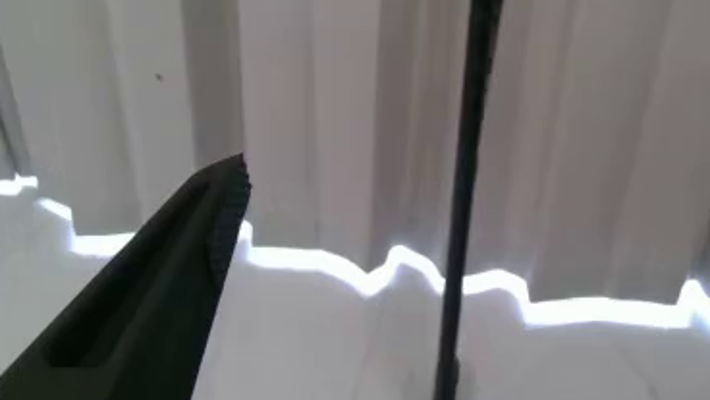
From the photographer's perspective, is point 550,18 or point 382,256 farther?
point 382,256

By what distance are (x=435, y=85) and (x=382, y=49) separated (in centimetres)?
12.7

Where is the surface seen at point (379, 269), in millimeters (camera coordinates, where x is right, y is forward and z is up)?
(55, 1307, -144)

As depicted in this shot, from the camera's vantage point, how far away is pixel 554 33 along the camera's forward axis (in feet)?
3.441

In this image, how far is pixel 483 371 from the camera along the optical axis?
3.612 feet

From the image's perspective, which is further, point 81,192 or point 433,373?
point 81,192

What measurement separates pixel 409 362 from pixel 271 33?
64.6 centimetres

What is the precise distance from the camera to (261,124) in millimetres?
1261

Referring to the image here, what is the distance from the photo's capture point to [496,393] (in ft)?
3.491

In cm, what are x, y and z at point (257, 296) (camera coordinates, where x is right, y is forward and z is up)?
(-18.4, 125.7, -18.8)

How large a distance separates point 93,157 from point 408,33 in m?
0.716

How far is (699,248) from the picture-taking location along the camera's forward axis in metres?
1.164

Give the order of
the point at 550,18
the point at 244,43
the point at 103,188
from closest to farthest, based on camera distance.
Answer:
the point at 550,18, the point at 244,43, the point at 103,188

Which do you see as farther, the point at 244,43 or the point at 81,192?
the point at 81,192

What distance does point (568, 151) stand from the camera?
1.119 m

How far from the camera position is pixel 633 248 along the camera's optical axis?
46.91 inches

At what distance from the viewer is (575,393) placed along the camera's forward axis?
1.060 metres

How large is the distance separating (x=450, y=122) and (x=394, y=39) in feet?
0.623

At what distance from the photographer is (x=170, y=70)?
124.4cm

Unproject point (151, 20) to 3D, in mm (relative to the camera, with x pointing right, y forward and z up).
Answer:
(-370, 1206, 332)

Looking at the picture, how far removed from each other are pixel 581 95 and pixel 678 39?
0.600ft

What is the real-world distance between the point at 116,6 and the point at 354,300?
706 mm

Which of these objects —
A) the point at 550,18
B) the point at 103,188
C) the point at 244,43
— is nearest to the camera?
the point at 550,18
